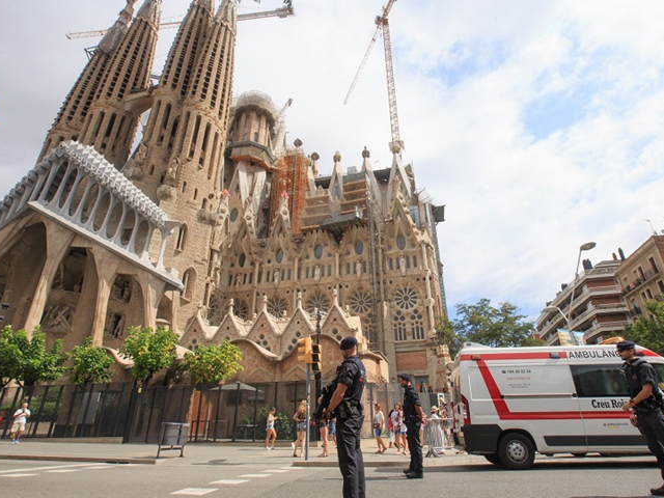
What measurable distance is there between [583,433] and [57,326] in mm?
37227

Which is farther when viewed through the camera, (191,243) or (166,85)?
(166,85)

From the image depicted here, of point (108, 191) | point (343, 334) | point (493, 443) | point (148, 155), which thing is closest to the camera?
point (493, 443)

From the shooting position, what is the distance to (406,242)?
4127cm

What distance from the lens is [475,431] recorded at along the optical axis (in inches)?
270

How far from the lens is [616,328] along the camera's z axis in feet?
124

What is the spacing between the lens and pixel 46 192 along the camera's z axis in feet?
101

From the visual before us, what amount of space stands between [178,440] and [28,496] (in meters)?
5.98

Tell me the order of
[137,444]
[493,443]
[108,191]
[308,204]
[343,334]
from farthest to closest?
[308,204] → [108,191] → [343,334] → [137,444] → [493,443]

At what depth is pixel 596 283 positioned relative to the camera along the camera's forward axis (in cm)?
4149

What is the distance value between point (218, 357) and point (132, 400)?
357cm

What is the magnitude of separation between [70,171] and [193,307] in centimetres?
1370

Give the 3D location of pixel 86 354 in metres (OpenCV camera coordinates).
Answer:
(-12.05, 5.20, 20.87)

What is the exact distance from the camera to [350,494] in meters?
3.30

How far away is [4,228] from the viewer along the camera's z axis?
3140 cm

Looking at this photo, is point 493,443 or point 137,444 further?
point 137,444

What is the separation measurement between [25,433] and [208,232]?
21711 mm

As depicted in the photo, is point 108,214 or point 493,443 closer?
point 493,443

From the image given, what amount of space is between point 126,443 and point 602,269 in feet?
152

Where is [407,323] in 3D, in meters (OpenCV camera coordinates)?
(6.99, 6.86, 37.27)

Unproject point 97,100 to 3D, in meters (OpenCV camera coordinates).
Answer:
(-26.13, -16.62, 47.19)

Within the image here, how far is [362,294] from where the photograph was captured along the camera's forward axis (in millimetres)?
40416

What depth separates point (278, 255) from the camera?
45.8 metres
